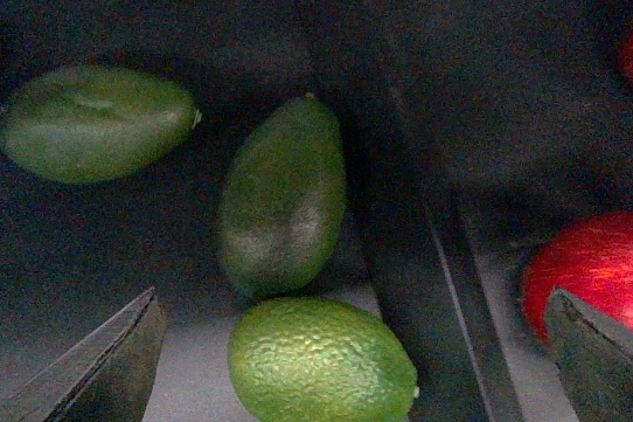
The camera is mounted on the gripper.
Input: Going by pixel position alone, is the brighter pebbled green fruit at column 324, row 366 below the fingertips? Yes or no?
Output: Yes
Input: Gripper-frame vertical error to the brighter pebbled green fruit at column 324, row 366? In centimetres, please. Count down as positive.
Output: 8
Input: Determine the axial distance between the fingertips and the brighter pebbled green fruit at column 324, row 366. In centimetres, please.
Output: 5
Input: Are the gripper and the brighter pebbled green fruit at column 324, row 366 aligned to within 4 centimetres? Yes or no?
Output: No
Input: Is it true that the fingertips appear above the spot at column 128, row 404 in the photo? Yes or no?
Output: Yes
